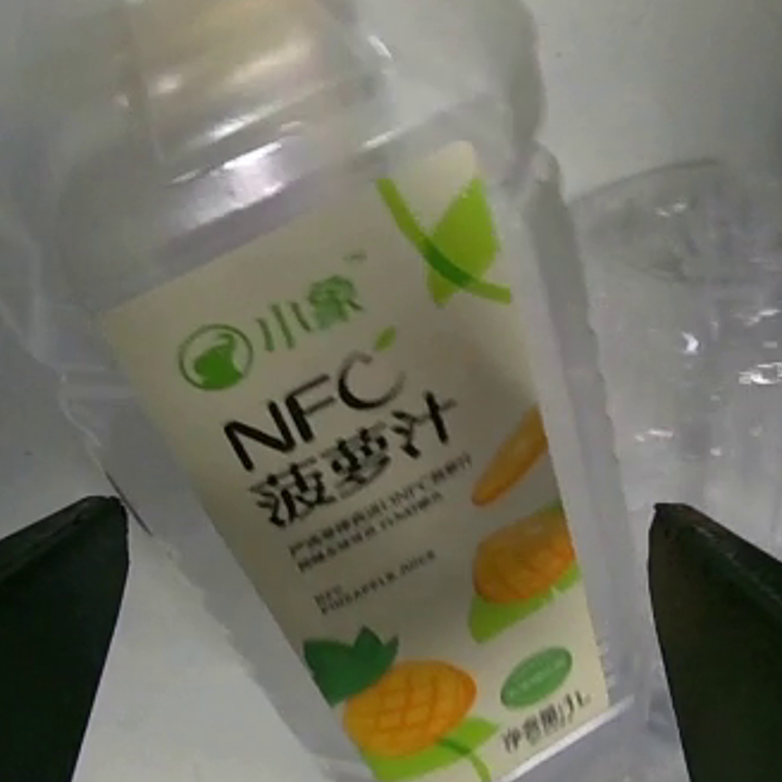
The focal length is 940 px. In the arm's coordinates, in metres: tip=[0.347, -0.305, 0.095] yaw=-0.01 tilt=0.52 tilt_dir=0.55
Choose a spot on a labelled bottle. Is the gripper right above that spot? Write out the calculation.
Labelled bottle: at (251, 187)
Going straight down, the gripper lands at: (382, 521)
Error right in the picture ≈ -0.013 m
Error up in the picture ≈ 0.054 m
Picture right, in the arm's axes = (cos(yaw), sin(yaw)) = (cos(-0.01), sin(-0.01)) = (1.000, -0.010)
Picture up, in the arm's axes = (-sin(yaw), cos(yaw)) = (0.010, 1.000)
Move = error right × picture right + error up × picture up = -0.013 × (1.000, -0.010) + 0.054 × (0.010, 1.000) = (-0.012, 0.054) m
Goal = tip + move = (0.347, -0.305) + (-0.012, 0.054) = (0.335, -0.251) m
Distance to move = √((-0.012)² + 0.054²) = 0.055 m
Lined up (within 0.02 m)? 0.055 ≥ 0.02, so no
